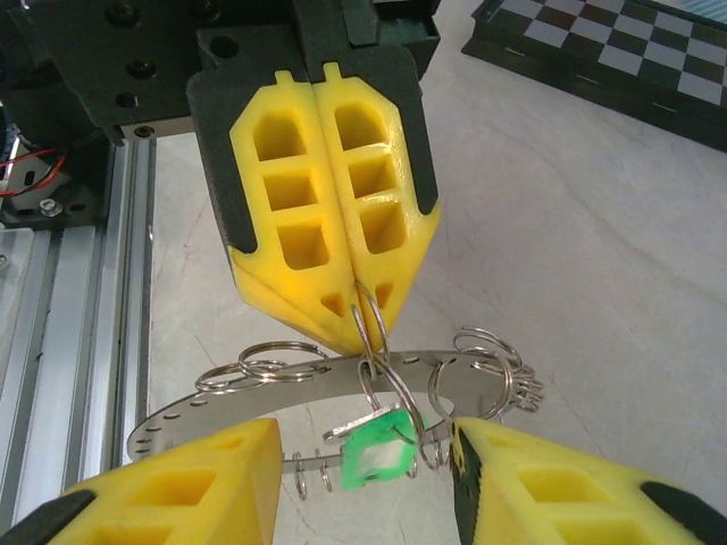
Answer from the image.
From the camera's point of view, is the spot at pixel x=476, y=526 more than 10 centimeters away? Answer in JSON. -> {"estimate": false}
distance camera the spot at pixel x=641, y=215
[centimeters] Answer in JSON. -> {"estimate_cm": 38.8}
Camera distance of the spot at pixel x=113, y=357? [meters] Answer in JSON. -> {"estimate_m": 0.276}
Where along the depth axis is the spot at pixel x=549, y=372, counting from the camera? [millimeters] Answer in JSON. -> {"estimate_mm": 297}
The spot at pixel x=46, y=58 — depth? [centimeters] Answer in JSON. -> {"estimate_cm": 28.5}
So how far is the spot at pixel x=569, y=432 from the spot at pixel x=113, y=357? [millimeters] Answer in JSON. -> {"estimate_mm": 289}
